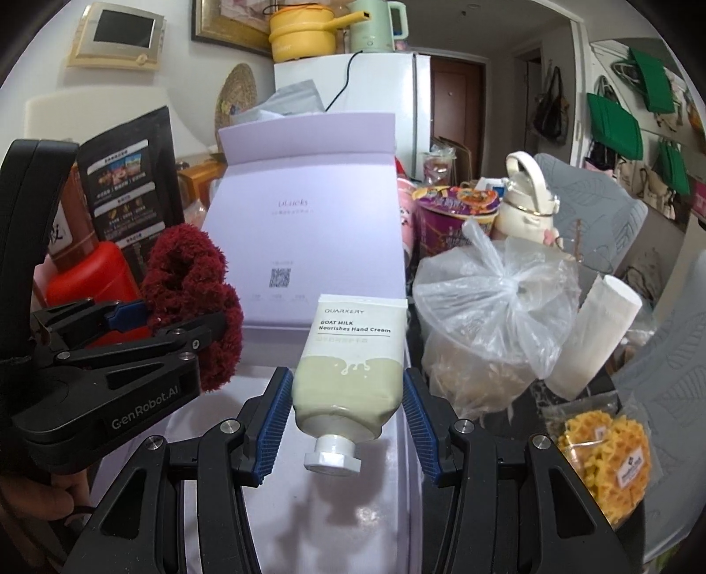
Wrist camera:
Q: Is the point at (324, 203) farther from the camera than the tied plastic bag @ (494, 309), or is it the other way around?
A: point at (324, 203)
Q: Give me the depth of the box lid @ (309, 212). Measure in metres. Number only.
A: 0.271
Q: how about the pale green hand cream tube @ (353, 375), is it farther than 0.08 m from the camera
True or false?
A: True
Q: Going by depth from the camera, is the point at (255, 275) the nearer one relative to the noodle cup @ (455, 212)? True or false?
A: True
